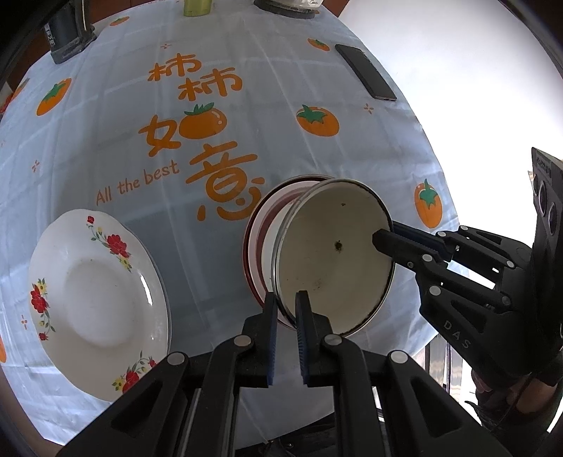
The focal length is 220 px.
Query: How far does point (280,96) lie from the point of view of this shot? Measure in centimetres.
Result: 24.1
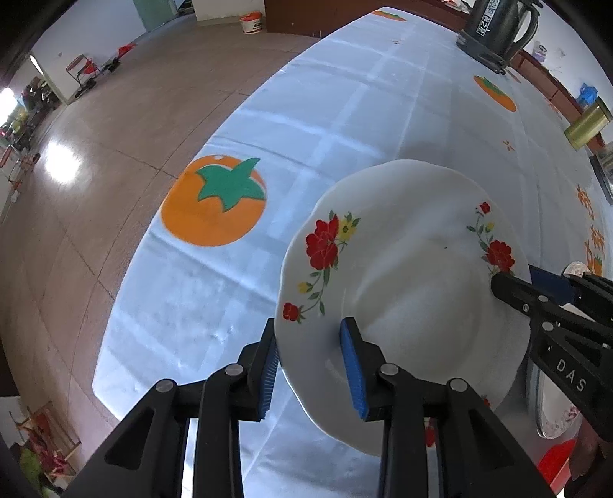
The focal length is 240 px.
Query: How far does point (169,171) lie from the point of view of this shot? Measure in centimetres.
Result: 110.7
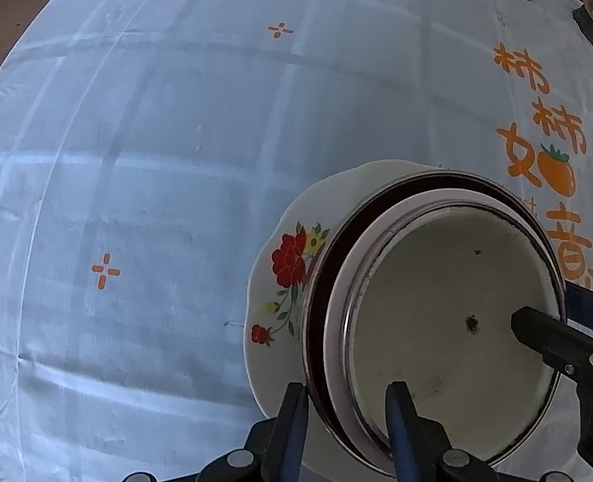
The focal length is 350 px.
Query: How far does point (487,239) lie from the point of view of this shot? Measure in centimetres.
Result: 12.8
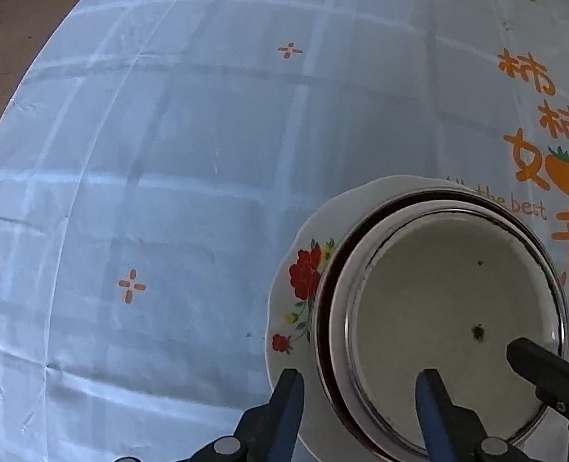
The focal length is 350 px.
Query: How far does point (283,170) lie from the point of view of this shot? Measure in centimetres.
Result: 23.6
